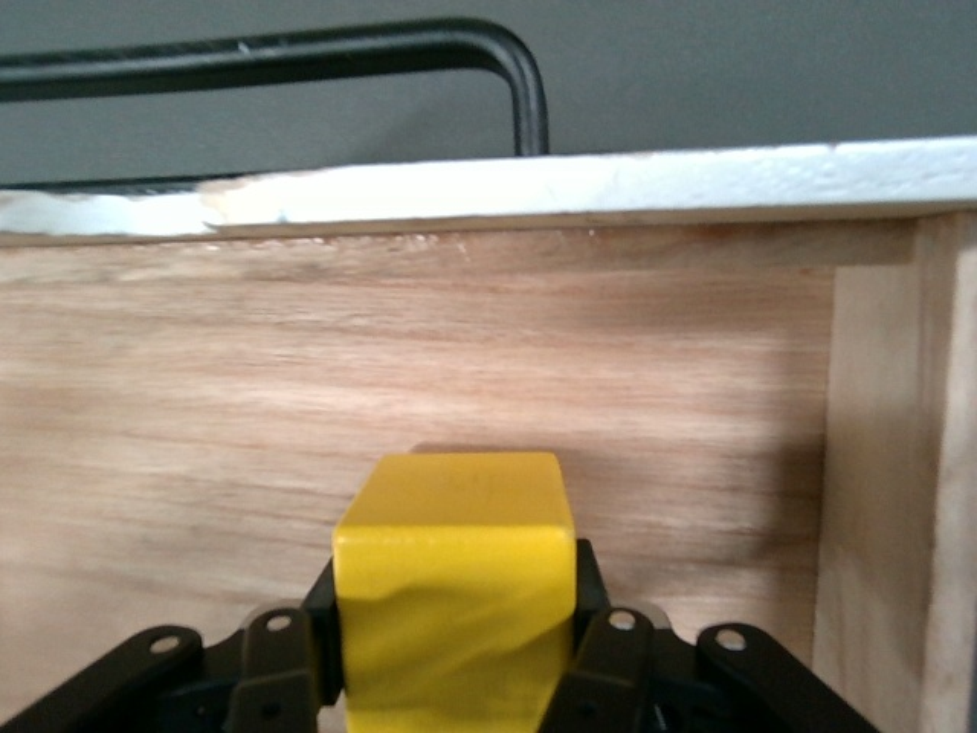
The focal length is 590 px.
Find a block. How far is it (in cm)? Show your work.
Position in the image: (455, 545)
Endpoints: (338, 593), (574, 593)
Apparent size = 574 - 338 = 236 px
Physical size ≈ 4.8 cm
Distance from the camera = focal length · physical size / apparent size = 590 · 4.8 / 236 = 12.0 cm
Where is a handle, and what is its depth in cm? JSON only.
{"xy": [452, 41], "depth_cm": 12.4}
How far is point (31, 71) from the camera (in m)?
0.13
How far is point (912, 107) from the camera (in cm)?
23.5
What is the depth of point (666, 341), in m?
0.16
